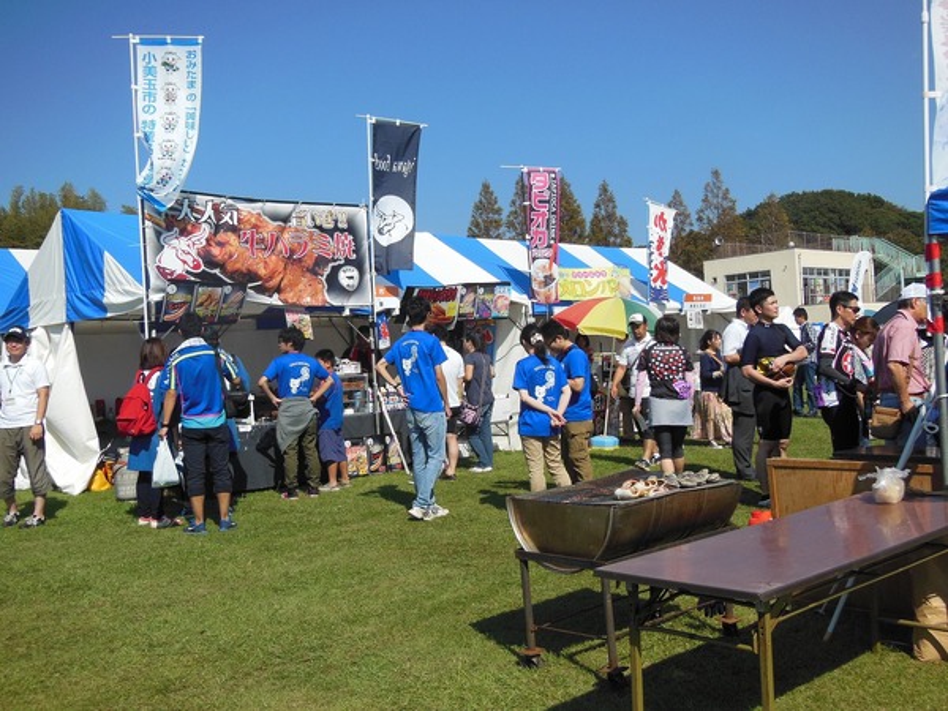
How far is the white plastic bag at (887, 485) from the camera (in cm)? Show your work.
Endpoints: (858, 478), (906, 478)
Real span ≈ 22.5 cm
Span in pixels = 906 - 858 = 48 px
Focal length ≈ 900 px
Distance from the camera = focal length · real span / span in pixels = 900 · 22.5 / 48 = 421.9 cm
